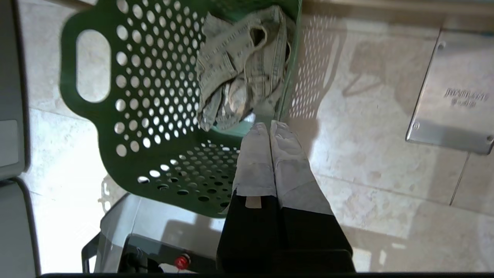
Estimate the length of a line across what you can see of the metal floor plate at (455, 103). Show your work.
Actual span ≈ 22.2 cm
Endpoints: (448, 147), (468, 33)
Apparent span = √((468 - 448)² + (147 - 33)²) = 116 px
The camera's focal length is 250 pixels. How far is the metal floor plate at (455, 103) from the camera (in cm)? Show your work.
Depth = focal length × actual span / apparent span = 250 × 22.2 / 116 = 47.8 cm
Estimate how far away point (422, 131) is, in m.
0.526
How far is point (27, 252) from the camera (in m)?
1.046
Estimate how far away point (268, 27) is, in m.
0.463
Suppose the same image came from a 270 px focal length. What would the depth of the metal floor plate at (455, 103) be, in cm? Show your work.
Depth = focal length × actual span / apparent span = 270 × 22.2 / 116 = 51.7 cm
